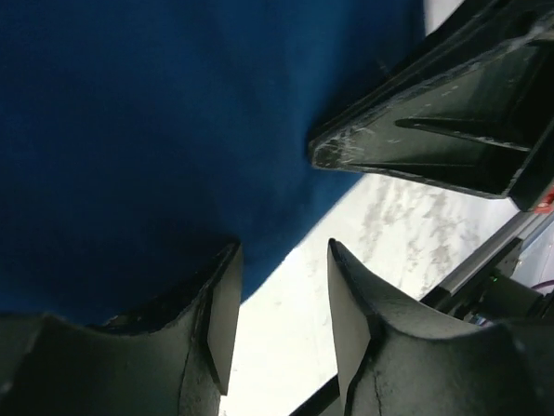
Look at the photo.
(1) Along the viewing direction, how far away is point (319, 247)? Roughly is fine. Use a full sentence.
Solution: From where the picture was taken, point (319, 247) is about 24 centimetres away.
(2) Along the viewing direction, how far away is point (319, 171)? Roughly is fine. Use a full sentence.
Solution: From where the picture was taken, point (319, 171) is about 19 centimetres away.
(3) Along the viewing direction, how far away is point (250, 221)? Roughly is fine. Use a full sentence.
Solution: From where the picture was taken, point (250, 221) is about 18 centimetres away.
(4) Along the viewing direction, how far away is point (47, 274)? Roughly is fine. Use a full sentence.
Solution: From where the picture was taken, point (47, 274) is about 13 centimetres away.
